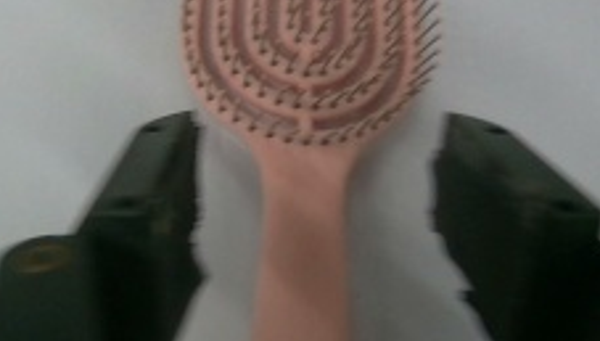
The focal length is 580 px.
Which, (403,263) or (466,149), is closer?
(466,149)

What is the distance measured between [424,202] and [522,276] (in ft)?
0.31

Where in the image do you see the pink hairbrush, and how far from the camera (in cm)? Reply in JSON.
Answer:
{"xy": [310, 38], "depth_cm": 16.1}

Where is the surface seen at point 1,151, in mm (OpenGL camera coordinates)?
(-85, 5, -158)

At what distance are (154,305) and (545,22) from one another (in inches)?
6.32

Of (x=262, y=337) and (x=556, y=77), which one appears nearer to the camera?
(x=262, y=337)

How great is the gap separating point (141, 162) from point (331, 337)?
0.08 m

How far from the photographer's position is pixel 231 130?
0.15 meters

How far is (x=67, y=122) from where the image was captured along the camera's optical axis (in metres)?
0.16

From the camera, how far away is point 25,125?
6.29 inches

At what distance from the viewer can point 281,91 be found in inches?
6.15

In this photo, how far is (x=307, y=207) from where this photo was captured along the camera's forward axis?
0.485ft

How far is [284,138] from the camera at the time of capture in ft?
0.50

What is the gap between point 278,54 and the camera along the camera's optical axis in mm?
159

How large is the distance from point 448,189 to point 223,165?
0.08 metres

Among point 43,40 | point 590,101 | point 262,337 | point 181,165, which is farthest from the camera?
point 590,101

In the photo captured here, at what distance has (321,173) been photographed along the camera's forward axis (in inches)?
5.92

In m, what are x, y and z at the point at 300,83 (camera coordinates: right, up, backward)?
(0.000, 0.024, -0.157)
